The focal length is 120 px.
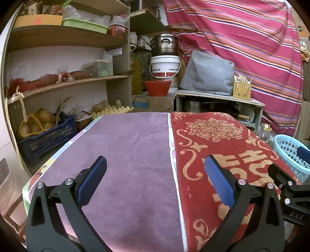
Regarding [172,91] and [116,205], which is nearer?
[116,205]

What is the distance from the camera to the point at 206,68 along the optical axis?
0.848m

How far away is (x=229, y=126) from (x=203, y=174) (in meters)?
0.310

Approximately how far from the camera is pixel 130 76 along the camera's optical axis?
890 millimetres

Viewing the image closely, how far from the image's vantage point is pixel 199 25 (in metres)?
0.902

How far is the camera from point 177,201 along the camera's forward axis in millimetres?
168

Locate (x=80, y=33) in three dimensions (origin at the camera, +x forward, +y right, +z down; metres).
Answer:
(0.431, -0.422, -0.505)

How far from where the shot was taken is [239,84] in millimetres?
720

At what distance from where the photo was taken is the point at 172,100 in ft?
2.684

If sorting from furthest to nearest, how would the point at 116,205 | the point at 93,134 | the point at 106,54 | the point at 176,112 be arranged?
the point at 106,54 > the point at 176,112 > the point at 93,134 > the point at 116,205

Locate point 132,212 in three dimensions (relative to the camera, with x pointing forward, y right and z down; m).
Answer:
(0.149, -0.035, 0.142)

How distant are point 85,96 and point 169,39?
2.948 feet

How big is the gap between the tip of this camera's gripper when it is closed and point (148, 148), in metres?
0.201

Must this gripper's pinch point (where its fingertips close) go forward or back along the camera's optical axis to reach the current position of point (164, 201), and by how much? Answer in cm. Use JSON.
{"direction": "forward", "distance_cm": 3.8}

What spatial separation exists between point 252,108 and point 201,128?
71.6cm

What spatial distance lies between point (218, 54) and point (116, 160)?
1308mm

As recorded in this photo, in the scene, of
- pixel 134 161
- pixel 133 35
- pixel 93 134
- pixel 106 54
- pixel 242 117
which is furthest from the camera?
pixel 133 35

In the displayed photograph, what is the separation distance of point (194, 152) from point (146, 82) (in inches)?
31.14

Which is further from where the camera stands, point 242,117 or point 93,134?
point 242,117

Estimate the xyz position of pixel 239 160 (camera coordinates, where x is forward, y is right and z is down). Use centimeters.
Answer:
(23.8, 21.5, 9.5)

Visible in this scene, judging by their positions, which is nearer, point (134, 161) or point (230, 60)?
point (134, 161)

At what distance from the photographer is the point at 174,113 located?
57.2cm

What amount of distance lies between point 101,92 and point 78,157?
32.41 inches

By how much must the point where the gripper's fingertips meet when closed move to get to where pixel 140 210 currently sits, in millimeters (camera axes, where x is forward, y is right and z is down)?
(24, -22, 104)

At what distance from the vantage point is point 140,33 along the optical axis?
115.8 centimetres

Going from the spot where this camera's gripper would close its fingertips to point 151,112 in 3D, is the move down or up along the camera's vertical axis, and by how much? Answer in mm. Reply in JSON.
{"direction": "up", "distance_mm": 88}

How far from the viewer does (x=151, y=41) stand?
3.245 feet
